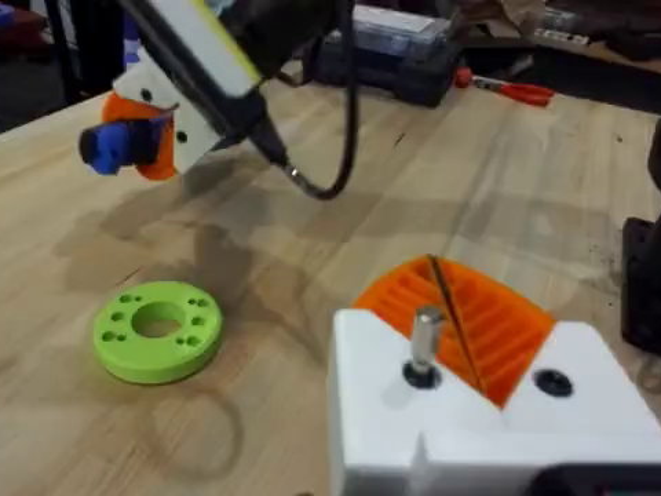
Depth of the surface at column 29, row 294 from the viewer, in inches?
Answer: Approx. 15.6 in.
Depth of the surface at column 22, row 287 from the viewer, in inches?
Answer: Approx. 15.8 in.
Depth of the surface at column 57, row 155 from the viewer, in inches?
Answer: Approx. 22.7 in.
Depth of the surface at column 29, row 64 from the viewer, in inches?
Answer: Approx. 117.8 in.
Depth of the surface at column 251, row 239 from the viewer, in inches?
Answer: Approx. 18.9 in.
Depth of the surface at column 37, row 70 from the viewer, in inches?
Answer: Approx. 114.4 in.
